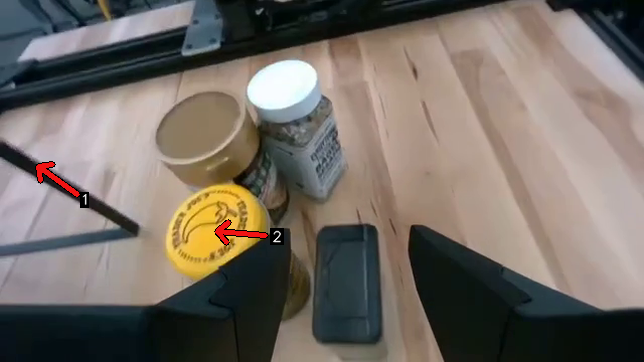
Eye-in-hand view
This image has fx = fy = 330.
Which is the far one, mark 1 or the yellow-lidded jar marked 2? mark 1
